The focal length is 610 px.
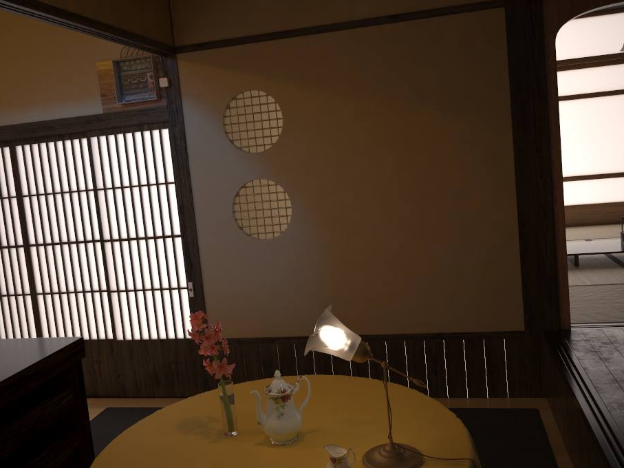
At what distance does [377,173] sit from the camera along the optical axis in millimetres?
3948

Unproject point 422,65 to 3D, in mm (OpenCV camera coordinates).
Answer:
(688, -1051, 3787)

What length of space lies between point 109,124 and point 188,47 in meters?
0.80

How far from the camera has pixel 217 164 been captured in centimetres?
417

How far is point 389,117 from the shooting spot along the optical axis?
3.88 meters

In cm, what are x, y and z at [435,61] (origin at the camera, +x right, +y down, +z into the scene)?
(77, -107, 377)

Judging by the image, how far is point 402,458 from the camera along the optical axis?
194 cm

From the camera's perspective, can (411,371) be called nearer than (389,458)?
No

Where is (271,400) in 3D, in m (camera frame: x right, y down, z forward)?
(-0.14, 0.57, 2.13)

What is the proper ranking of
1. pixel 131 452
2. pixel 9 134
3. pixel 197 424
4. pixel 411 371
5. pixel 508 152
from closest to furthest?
1. pixel 131 452
2. pixel 197 424
3. pixel 508 152
4. pixel 411 371
5. pixel 9 134

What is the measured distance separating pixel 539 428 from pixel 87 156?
506 centimetres

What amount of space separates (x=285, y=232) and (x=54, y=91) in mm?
1973

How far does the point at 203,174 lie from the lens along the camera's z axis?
4.20 m

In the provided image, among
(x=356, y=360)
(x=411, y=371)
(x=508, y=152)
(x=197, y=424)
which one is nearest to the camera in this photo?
(x=356, y=360)

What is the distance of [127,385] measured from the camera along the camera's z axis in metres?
4.60

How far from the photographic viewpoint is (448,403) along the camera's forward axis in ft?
13.1

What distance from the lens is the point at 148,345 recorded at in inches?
178

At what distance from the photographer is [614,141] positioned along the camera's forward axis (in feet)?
37.3

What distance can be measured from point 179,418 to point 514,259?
235cm

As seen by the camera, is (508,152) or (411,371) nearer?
(508,152)

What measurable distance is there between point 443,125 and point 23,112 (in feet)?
9.88

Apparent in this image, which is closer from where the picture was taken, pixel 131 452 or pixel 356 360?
pixel 356 360

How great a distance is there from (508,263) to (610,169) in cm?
883
